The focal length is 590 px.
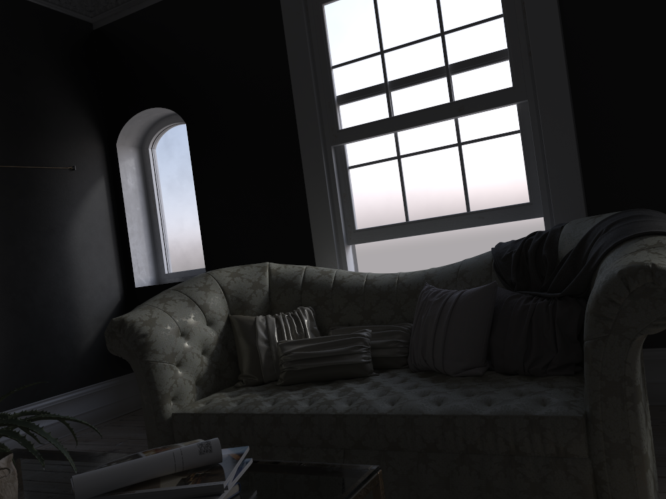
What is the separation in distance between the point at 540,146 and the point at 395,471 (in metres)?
2.18

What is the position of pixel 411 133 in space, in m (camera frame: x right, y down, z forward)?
(0.53, -0.79, 4.05)

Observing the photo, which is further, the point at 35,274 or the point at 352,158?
the point at 35,274

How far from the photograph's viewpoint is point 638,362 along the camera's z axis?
202 centimetres

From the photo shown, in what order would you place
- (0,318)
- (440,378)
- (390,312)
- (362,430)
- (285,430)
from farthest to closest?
(0,318) > (390,312) > (440,378) > (285,430) > (362,430)

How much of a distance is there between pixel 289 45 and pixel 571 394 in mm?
3134

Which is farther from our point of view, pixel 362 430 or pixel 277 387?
pixel 277 387

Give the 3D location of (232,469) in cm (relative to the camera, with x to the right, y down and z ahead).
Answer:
(-23, 50, 134)

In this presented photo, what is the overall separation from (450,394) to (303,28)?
2.91 metres

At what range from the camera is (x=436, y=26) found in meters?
3.88

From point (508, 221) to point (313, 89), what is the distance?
1.66 metres

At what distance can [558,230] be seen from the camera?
299cm

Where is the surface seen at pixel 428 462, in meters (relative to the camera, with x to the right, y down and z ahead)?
(0.38, 0.86, 2.36)

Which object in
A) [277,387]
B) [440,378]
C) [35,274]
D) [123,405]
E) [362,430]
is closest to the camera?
[362,430]

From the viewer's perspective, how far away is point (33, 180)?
4.68 meters

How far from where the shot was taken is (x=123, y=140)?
5.41m

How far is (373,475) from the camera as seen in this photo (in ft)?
4.65

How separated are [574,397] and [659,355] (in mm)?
1484

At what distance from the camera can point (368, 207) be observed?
4.22 meters

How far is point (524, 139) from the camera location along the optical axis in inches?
145

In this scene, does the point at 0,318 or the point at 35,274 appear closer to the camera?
the point at 0,318

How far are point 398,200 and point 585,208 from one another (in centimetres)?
121

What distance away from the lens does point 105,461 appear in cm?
181
